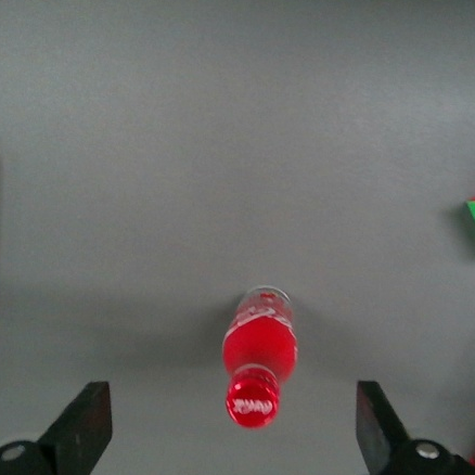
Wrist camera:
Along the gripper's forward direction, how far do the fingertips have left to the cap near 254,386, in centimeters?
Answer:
I'd say 6.4 centimeters.
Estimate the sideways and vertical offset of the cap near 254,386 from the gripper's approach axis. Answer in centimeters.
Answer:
To line the gripper up with the cap near 254,386 in its own frame, it should move 0.9 centimeters to the right and 3.0 centimeters down.
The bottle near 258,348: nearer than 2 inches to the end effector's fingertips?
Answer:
No
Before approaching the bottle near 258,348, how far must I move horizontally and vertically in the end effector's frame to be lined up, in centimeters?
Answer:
Go 1.1 centimeters to the right and 2.5 centimeters down.
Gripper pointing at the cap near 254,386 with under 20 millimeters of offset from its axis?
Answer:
No
